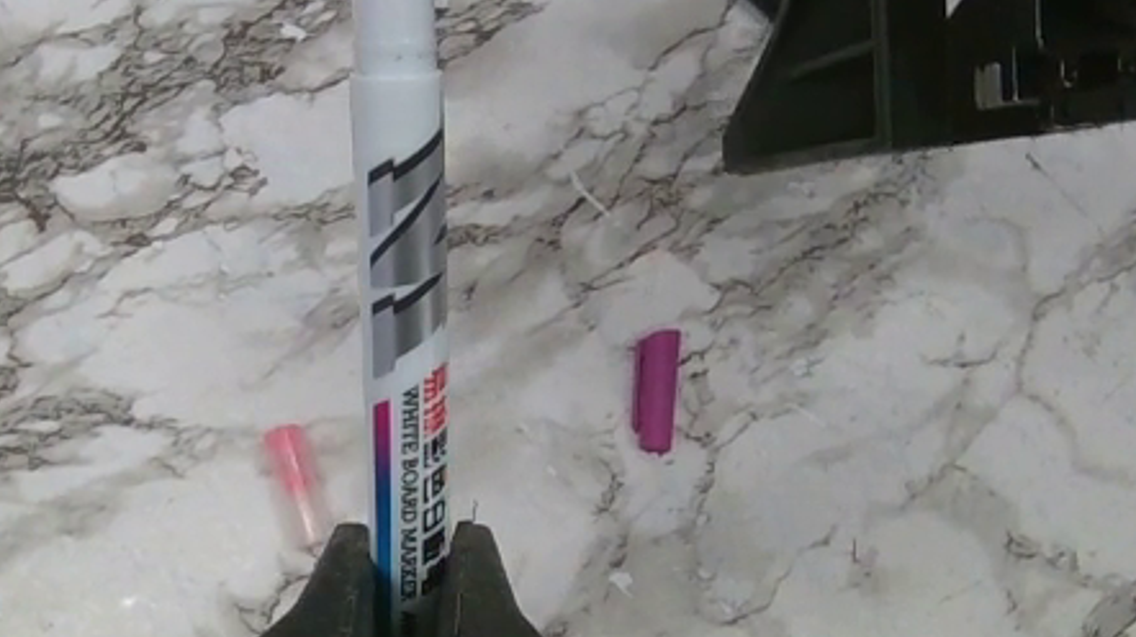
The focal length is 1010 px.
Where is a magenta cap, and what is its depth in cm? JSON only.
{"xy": [656, 389], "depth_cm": 34.3}
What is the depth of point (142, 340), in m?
0.331
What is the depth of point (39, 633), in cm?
31.0
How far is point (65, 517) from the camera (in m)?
0.317
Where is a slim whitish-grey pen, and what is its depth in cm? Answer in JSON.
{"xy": [394, 178], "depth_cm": 10.5}
